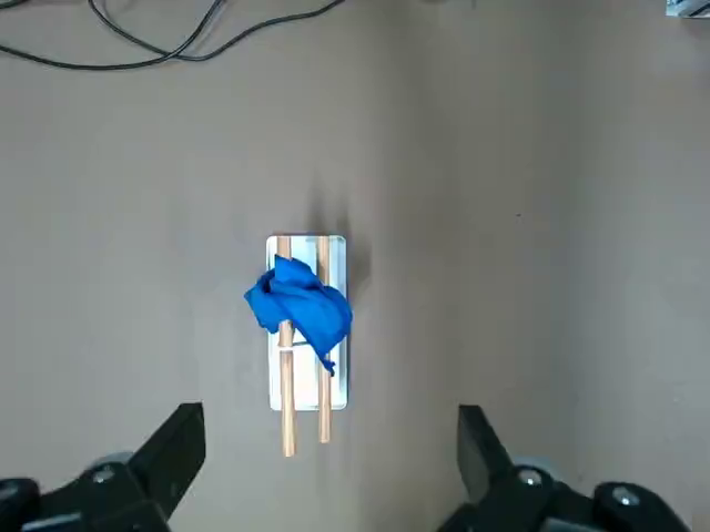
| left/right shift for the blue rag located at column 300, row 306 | left: 55 mm |
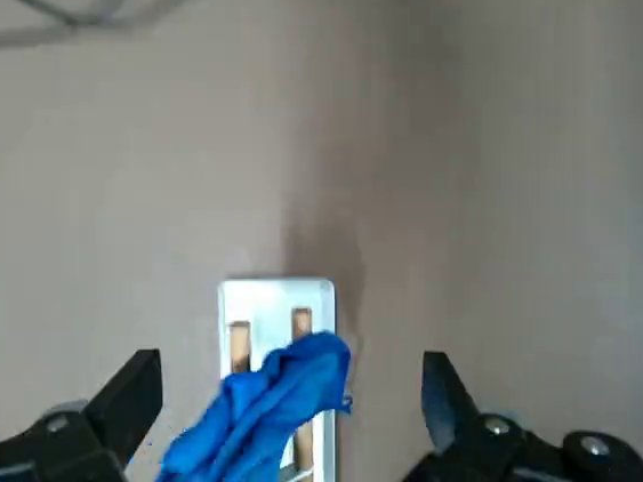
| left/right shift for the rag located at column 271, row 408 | left: 22 mm |
